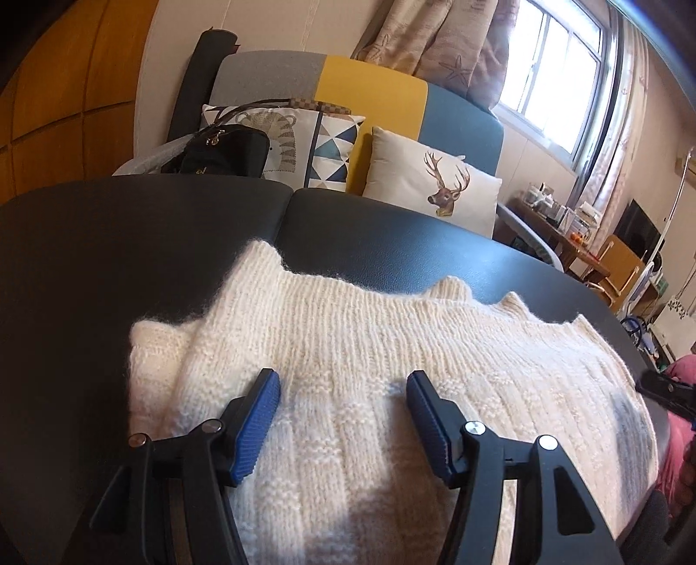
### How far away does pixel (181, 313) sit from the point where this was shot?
16.2 centimetres.

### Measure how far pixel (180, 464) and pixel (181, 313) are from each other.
12.7 centimetres.

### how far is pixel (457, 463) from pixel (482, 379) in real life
9.0 centimetres.

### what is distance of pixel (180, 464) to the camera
6.0 centimetres.

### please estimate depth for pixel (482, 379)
14.1 centimetres.

